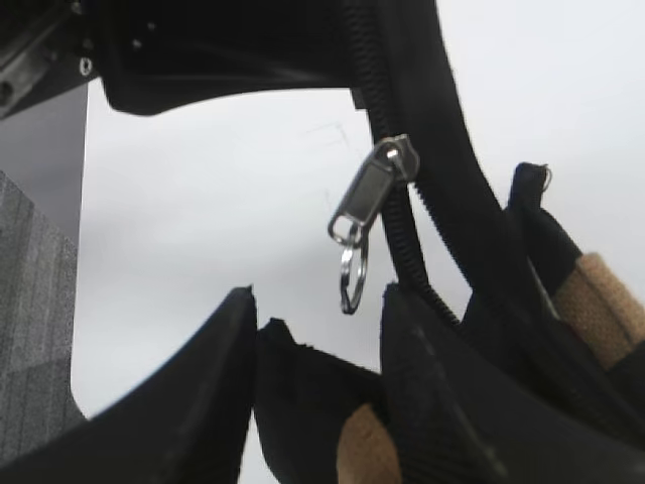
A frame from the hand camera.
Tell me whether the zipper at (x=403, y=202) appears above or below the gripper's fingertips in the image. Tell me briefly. The zipper at (x=403, y=202) appears above the gripper's fingertips in the image.
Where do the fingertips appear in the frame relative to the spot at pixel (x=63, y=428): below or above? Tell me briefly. The fingertips appear above the spot at pixel (x=63, y=428) in the frame.
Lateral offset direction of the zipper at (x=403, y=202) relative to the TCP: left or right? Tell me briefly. Looks like right.
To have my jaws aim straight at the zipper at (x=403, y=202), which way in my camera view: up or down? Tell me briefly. Up, in the image.
